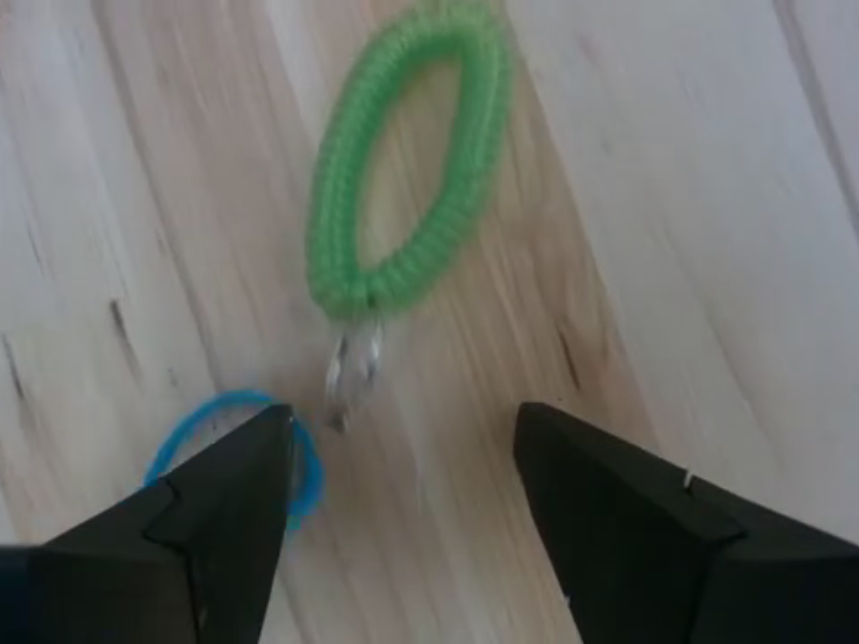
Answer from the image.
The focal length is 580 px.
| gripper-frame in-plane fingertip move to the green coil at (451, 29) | Right 0.4 centimeters / up 6.9 centimeters. |
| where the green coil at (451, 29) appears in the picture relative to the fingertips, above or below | Above. |
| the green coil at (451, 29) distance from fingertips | 6.9 centimeters. |
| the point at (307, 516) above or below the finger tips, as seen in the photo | Below. |
